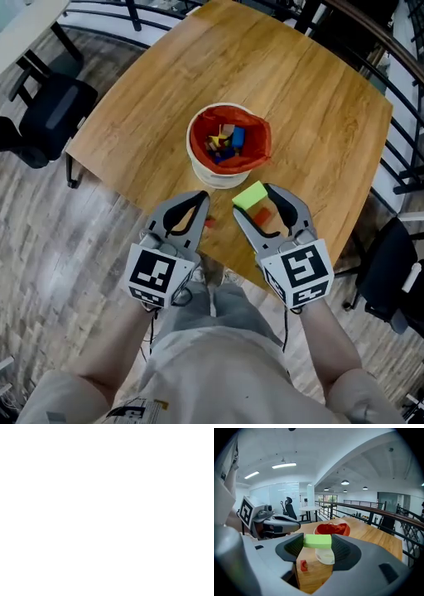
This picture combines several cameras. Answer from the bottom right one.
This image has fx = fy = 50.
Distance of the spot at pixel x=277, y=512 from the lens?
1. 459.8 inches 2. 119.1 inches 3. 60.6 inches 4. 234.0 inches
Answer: 2.
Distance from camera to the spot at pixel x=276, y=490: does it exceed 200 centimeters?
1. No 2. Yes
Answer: 2.
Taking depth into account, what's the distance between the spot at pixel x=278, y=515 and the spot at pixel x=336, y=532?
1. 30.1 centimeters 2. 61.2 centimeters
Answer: 1.
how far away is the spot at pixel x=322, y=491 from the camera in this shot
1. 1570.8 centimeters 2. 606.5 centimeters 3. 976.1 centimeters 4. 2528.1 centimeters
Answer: 2.
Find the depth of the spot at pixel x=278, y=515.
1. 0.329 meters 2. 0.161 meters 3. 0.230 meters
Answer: 2.
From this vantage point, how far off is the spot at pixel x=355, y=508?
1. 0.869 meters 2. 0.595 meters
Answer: 1.
